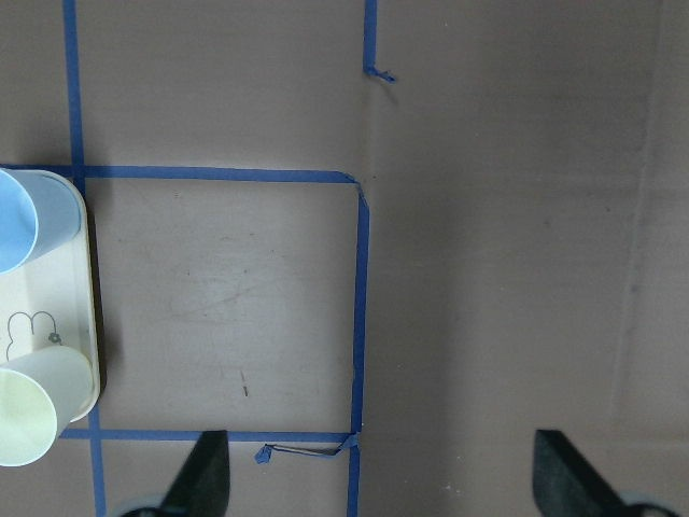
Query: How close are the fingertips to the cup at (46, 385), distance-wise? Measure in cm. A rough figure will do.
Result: 32
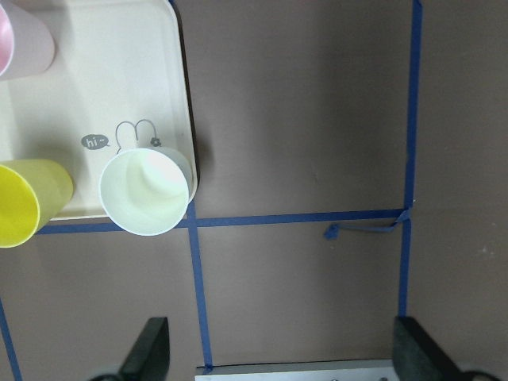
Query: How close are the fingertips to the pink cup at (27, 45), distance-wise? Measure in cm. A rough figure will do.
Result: 30
